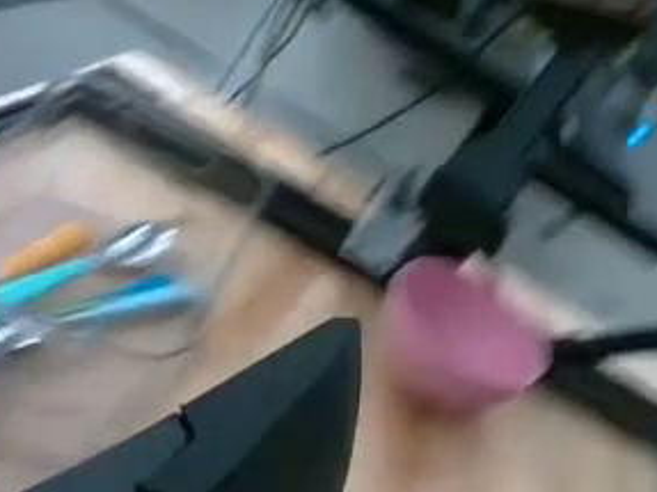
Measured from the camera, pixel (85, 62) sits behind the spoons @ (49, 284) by 205.5 centimetres.
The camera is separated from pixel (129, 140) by 74.8 centimetres.
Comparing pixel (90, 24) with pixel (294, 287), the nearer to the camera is pixel (294, 287).
